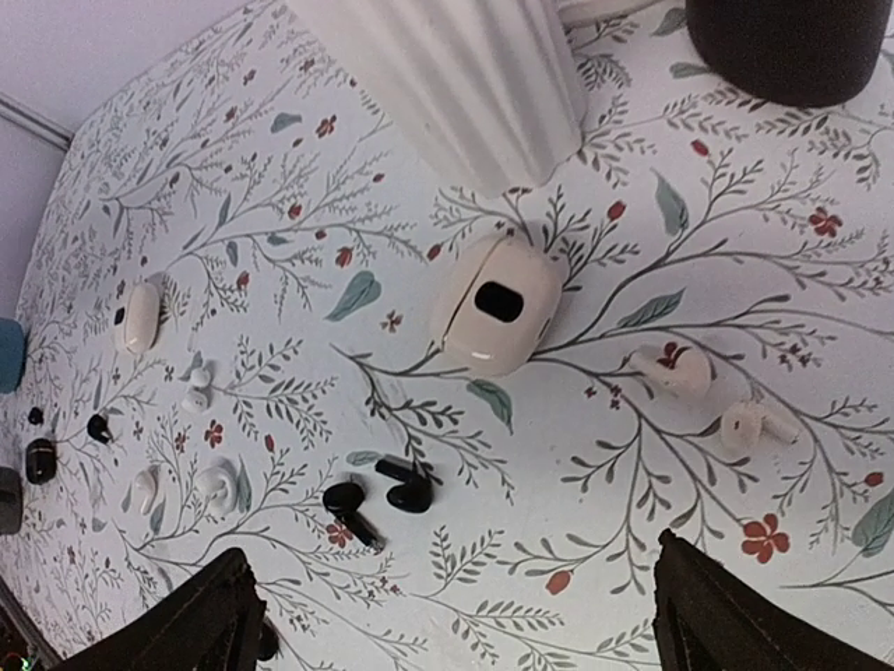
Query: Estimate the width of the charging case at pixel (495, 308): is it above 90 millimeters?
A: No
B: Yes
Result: A
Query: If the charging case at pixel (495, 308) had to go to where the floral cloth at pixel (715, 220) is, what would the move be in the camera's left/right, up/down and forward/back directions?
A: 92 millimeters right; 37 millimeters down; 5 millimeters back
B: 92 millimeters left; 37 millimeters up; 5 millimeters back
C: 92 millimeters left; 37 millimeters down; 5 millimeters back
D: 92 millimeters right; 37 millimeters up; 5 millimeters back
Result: D
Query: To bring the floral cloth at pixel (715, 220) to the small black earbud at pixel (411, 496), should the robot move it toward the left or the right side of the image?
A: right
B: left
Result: B
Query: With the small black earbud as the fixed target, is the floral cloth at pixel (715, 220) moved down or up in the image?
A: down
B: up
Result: A
